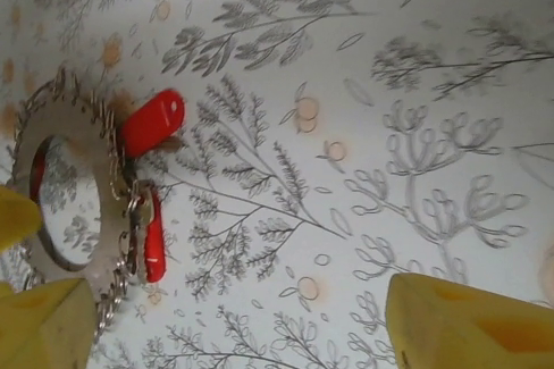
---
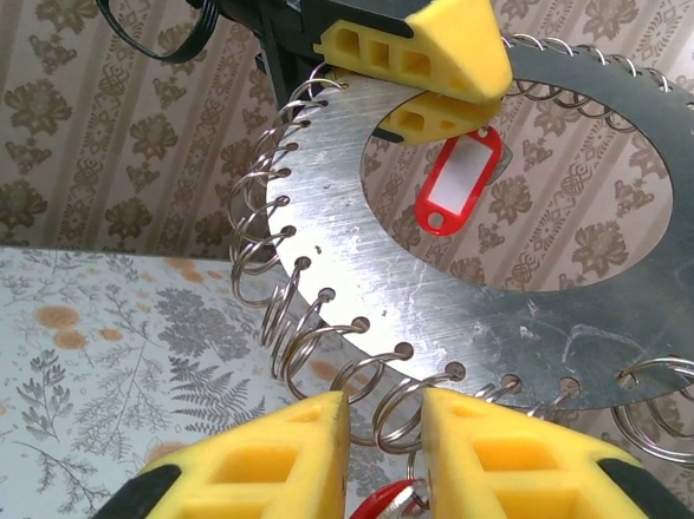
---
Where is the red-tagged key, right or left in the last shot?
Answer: Right
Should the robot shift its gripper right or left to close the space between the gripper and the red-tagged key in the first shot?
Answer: Left
